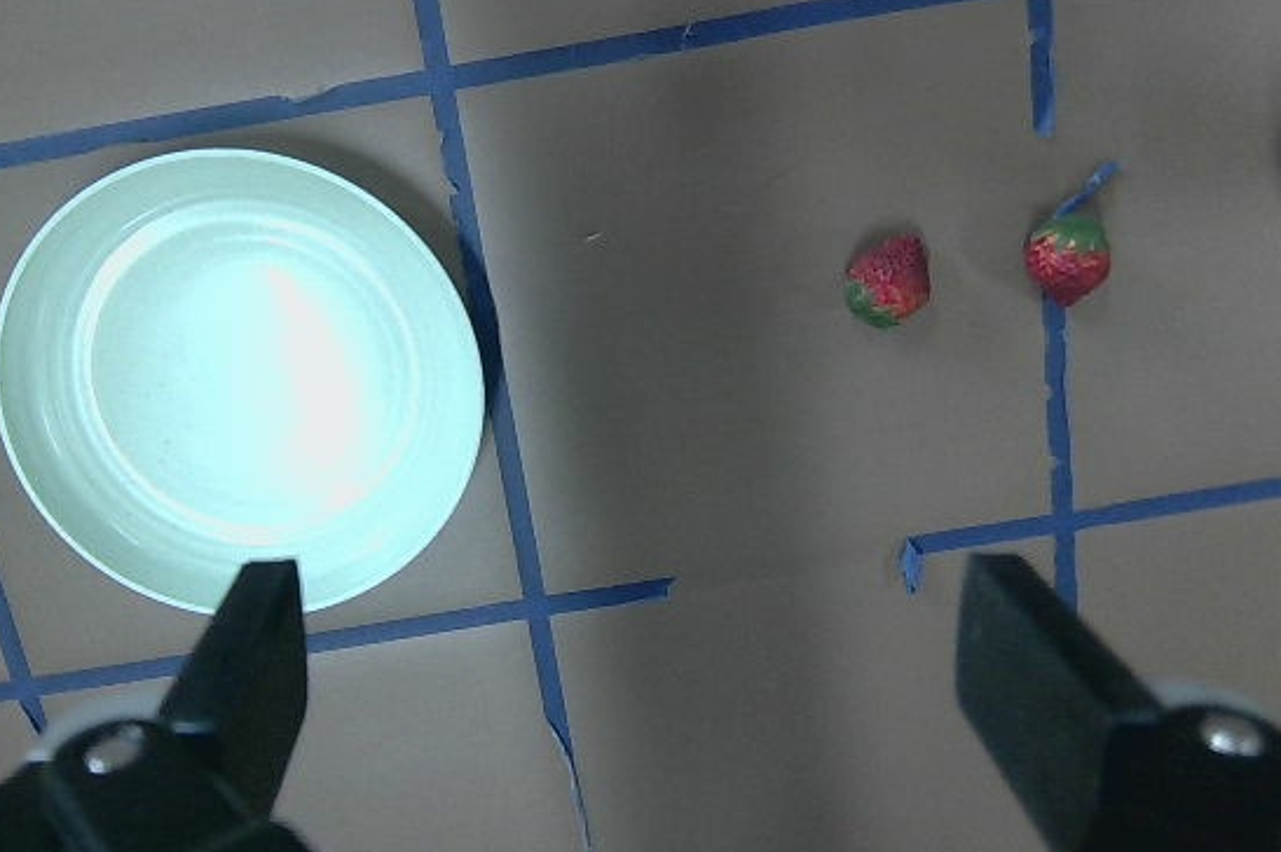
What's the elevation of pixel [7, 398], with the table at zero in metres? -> 0.023 m.
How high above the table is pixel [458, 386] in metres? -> 0.019 m.
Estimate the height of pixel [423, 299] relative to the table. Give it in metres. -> 0.015 m.
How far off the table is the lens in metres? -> 0.445 m.
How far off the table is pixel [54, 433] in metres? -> 0.016 m.
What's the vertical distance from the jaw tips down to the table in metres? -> 0.301 m.
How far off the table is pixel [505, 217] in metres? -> 0.000 m.
